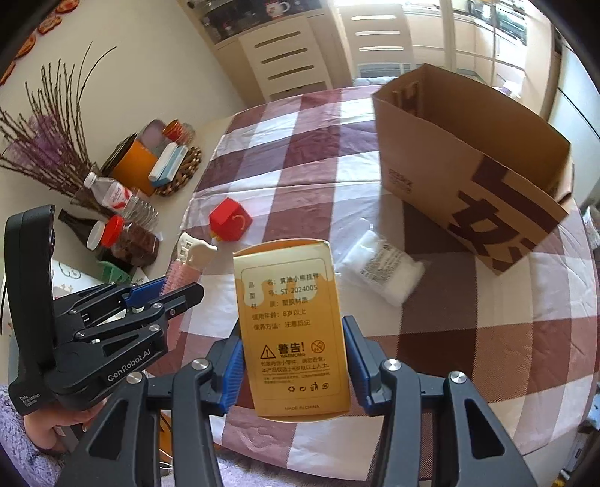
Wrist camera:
### What distance is pixel (330, 185) from the camera at, in cm? A rough figure will do.
It's roughly 36 cm from the lens.

### Could you check if pixel (349, 218) is closer to the camera than 10 cm? Write 1 for yes and 0 for no.
0

### Any yellow carton in view? Write 1 for yes and 0 for no.
1

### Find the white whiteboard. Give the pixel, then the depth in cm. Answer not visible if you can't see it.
not visible

